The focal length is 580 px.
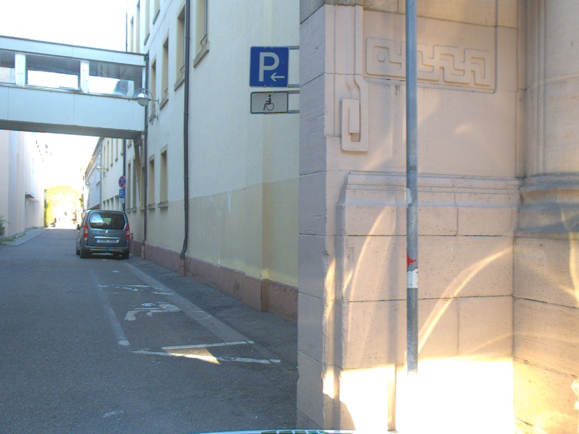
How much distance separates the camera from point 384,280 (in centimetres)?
325

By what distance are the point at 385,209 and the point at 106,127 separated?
19494 millimetres

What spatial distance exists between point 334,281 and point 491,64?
166 centimetres

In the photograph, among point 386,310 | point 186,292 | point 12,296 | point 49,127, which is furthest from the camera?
point 49,127

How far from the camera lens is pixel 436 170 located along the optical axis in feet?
11.4

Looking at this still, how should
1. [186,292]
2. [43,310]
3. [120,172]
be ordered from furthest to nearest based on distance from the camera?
1. [120,172]
2. [186,292]
3. [43,310]

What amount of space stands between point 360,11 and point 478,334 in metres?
1.92

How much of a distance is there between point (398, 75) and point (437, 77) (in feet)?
1.03

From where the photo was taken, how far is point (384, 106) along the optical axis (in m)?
3.35

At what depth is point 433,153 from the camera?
3487 millimetres

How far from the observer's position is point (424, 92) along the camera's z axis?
345cm

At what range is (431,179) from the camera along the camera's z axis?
3.46 m

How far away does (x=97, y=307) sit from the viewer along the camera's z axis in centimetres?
827

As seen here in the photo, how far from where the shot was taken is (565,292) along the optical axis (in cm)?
330

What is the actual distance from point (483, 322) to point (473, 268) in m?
0.31

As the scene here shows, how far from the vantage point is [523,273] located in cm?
359

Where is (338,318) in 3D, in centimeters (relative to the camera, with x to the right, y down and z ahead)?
(27, 54, 328)

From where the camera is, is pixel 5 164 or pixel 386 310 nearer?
pixel 386 310

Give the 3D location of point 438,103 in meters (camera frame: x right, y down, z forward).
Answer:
(0.89, -0.65, 3.50)

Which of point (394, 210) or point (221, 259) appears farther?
point (221, 259)

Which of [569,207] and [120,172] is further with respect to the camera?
[120,172]

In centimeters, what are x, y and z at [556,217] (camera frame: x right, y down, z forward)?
(153, 0, 340)

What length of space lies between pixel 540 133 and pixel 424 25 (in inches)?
37.8
